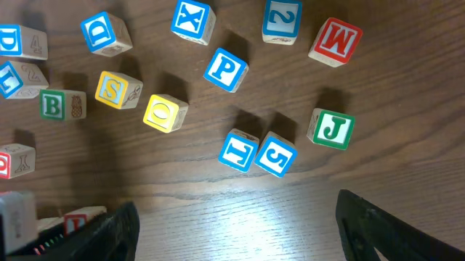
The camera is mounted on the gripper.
Sideways direction to move the gripper away from the red-lettered wooden cube at (339,35)?
Answer:
Left
For the red-lettered wooden cube at (339,35) to reach the yellow-topped cube at (167,109), which vertical direction in the image does it need to move?
Answer:
Down
Looking at this wrist camera image, in which direction, left or right, would the yellow-topped cube at (167,109) have to be shifted to sit in line with the gripper?
Answer:
Right
Is the blue cube at (227,69) sitting left or right of the red-lettered wooden cube at (339,35) in the photo?
Answer:
Left
In screen terms, is the yellow-topped cube at (167,109) up or down from the blue cube at (227,69)?
Answer:
Down
Can you tell me whether moving the gripper 34 centimeters forward would leave its fingertips short of the yellow-topped cube at (167,109)?
Answer:
No
